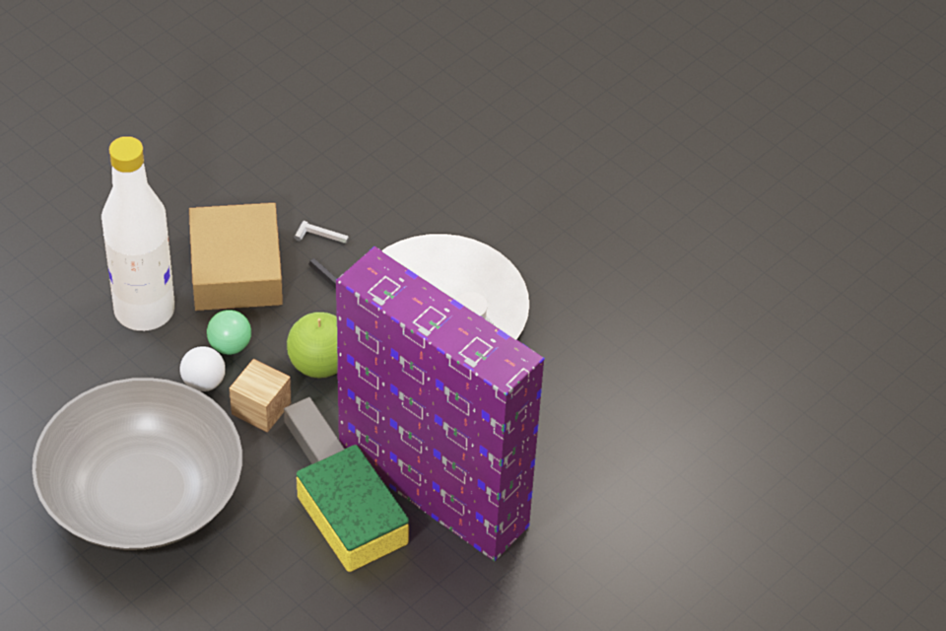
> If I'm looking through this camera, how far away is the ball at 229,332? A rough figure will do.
Depth: 235 cm.
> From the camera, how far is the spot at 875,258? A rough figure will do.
I'd say 249 cm.
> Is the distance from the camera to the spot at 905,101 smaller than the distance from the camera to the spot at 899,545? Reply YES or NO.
NO
